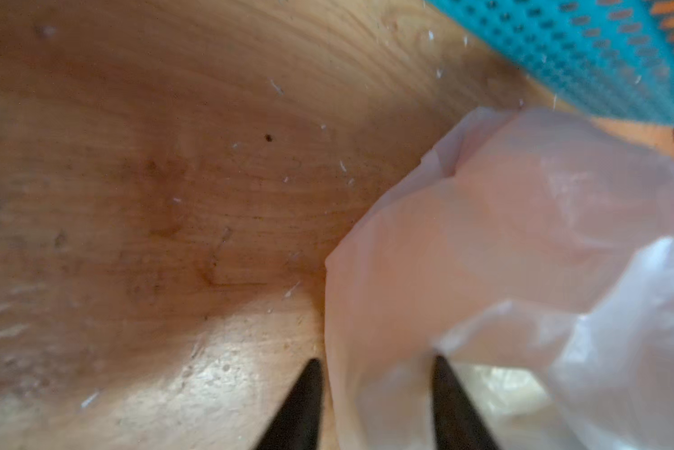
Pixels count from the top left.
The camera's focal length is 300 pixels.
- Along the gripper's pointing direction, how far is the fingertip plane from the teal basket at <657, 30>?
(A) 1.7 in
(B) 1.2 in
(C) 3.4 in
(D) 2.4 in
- D
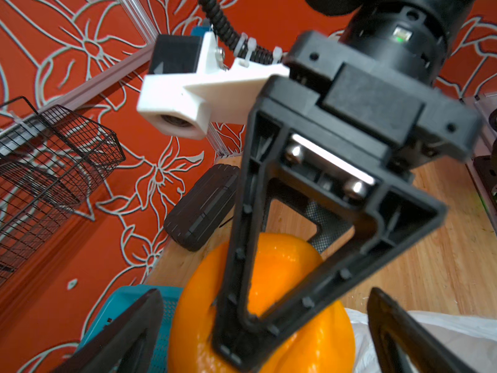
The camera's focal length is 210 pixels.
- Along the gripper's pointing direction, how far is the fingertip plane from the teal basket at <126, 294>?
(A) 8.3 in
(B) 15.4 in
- A
